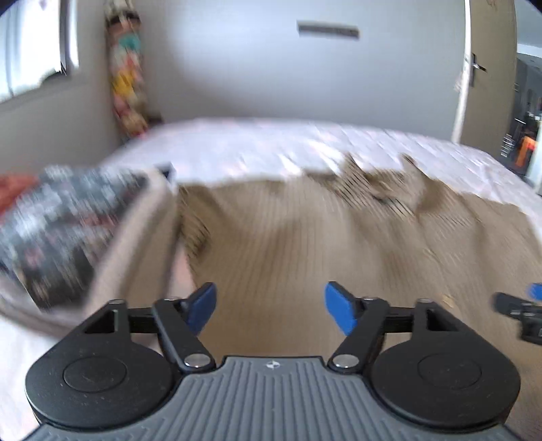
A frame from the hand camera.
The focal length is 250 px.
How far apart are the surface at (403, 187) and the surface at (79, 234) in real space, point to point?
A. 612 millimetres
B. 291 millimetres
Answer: A
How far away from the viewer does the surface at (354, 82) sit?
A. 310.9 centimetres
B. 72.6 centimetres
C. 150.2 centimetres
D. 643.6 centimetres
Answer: C
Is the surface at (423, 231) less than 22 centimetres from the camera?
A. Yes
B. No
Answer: B
